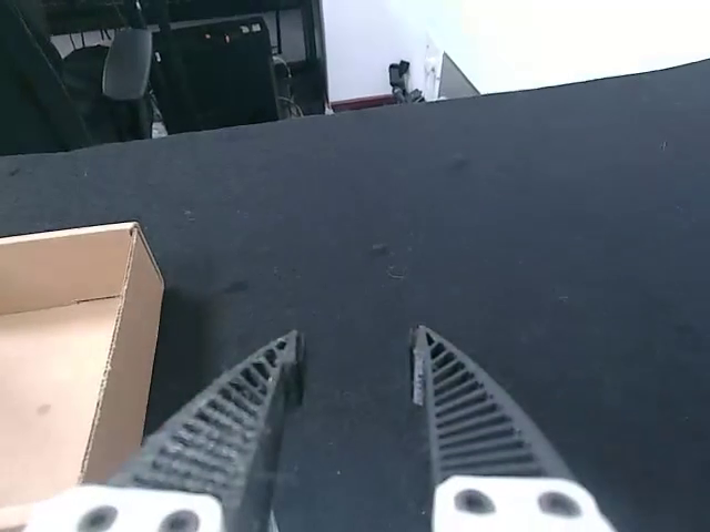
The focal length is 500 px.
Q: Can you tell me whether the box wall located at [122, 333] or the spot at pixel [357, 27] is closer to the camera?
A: the box wall located at [122, 333]
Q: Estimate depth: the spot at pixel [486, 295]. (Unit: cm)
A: roughly 35.0 centimeters
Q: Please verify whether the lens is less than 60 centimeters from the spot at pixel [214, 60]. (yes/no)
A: no
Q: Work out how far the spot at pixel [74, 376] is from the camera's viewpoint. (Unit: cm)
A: roughly 31.3 centimeters
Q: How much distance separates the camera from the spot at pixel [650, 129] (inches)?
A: roughly 18.6 inches
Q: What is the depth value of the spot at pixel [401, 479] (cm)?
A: roughly 26.9 centimeters
